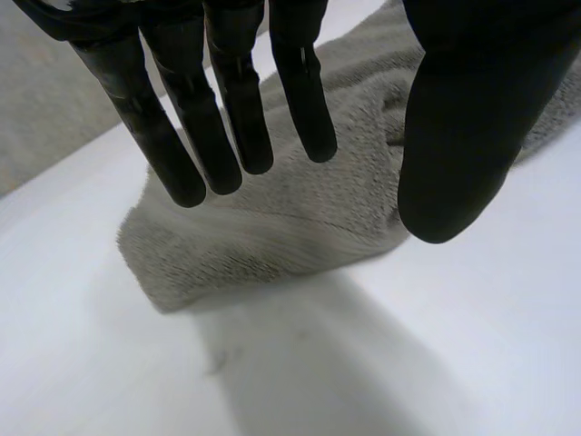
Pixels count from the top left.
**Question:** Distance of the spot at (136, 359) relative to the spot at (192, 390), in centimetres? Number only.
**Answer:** 5.5

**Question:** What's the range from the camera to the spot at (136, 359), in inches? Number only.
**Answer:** 9.2

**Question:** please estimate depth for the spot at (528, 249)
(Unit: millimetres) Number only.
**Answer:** 191

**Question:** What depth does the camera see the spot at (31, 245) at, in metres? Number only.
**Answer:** 0.423

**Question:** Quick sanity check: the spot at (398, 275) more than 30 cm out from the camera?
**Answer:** No.

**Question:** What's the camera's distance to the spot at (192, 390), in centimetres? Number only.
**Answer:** 20.3

